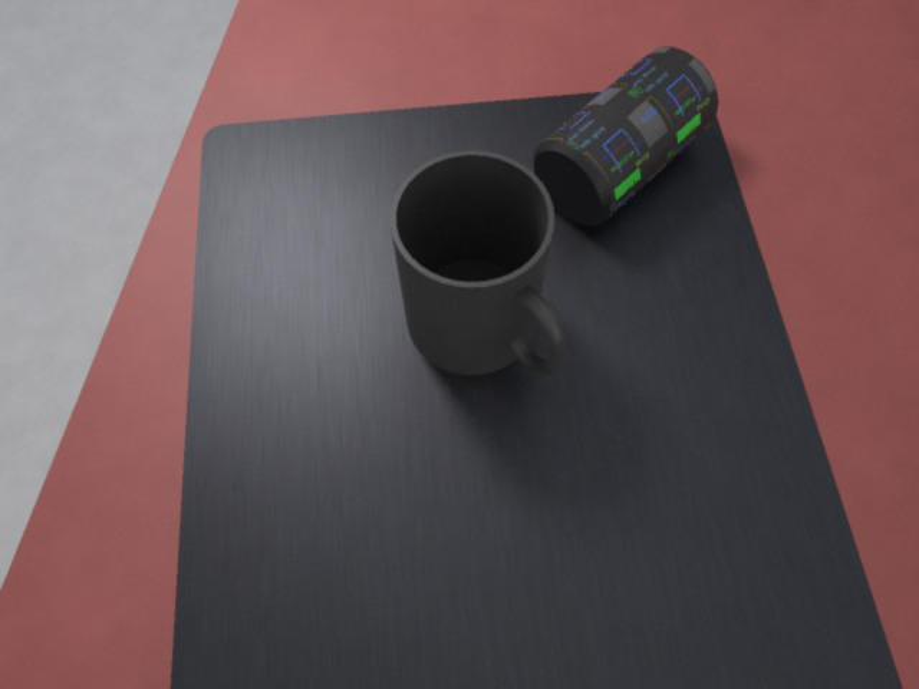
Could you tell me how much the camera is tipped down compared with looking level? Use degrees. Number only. 65
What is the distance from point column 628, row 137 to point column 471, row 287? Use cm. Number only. 17.5
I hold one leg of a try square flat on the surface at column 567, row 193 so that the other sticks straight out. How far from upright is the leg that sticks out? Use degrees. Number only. 90
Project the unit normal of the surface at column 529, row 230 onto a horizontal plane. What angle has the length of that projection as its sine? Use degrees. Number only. 90
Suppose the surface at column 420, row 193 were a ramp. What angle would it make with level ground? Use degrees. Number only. 90
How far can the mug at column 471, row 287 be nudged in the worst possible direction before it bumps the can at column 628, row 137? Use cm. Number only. 5.6
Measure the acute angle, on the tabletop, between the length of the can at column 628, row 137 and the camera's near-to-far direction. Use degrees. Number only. 46
